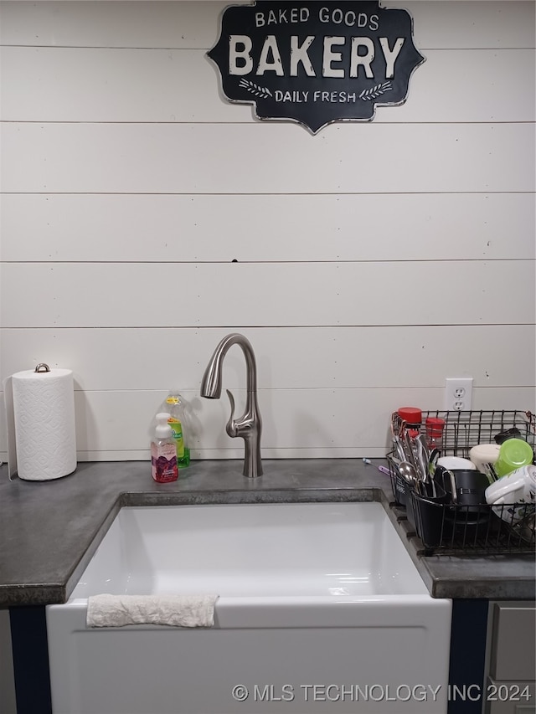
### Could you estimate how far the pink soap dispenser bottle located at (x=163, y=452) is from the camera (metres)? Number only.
2.002

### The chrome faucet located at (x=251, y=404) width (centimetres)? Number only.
13.6

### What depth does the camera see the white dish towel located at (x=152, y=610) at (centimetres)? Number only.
156.0

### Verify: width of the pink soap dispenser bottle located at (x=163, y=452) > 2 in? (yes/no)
yes

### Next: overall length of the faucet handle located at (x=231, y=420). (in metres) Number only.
0.117

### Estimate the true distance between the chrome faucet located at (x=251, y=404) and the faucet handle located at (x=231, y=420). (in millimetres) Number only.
65

